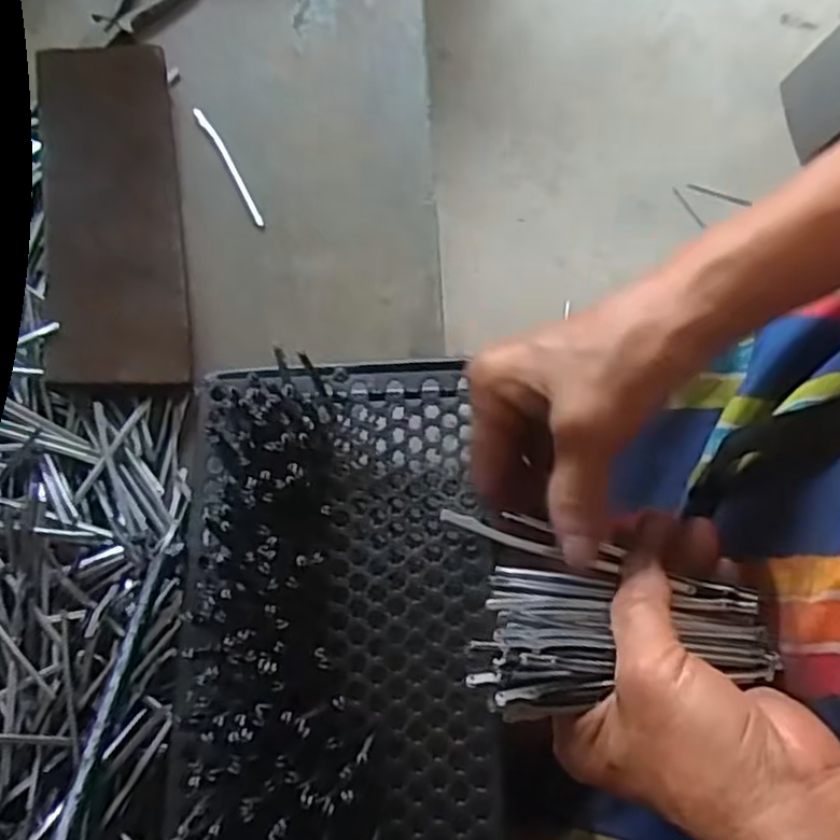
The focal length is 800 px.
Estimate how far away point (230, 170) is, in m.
0.55
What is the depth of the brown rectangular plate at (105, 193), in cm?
52.1
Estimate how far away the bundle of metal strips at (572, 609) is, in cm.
31.0
